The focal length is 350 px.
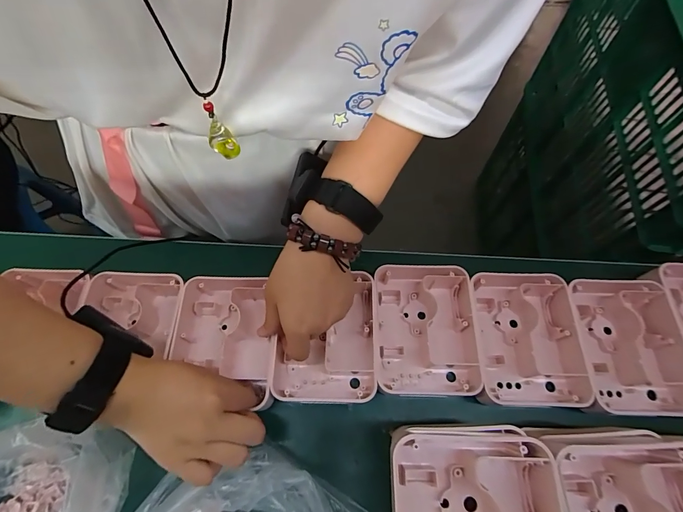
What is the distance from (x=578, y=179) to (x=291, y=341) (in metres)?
0.70

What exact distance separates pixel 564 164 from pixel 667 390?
0.56 m

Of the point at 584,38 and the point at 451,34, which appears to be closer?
the point at 451,34

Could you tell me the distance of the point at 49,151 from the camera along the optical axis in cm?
91.9

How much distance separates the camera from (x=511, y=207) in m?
0.98

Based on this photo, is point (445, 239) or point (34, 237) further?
point (445, 239)

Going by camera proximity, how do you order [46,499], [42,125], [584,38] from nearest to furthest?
1. [46,499]
2. [584,38]
3. [42,125]

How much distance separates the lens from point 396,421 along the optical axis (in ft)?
1.13

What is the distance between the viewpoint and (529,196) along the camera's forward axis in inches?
33.62

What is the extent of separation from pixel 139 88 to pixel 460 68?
0.681 ft

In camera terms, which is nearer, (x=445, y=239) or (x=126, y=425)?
(x=126, y=425)

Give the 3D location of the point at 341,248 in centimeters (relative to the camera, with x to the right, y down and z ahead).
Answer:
(0.0, -0.6, 28.7)

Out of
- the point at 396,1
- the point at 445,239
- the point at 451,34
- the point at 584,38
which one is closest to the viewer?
the point at 396,1

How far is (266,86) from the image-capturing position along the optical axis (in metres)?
0.21

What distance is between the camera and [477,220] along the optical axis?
117.3 centimetres

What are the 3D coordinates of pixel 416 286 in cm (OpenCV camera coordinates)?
(8.3, 3.4, 38.8)

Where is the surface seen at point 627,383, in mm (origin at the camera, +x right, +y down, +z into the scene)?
(286, 127, 351)

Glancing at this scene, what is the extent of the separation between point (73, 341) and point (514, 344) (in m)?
0.39

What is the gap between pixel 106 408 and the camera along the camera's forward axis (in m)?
0.25

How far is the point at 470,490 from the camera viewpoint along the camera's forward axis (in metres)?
0.24

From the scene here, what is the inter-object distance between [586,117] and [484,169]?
20.54 inches

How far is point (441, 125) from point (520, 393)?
0.889 ft

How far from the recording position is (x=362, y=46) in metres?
0.20
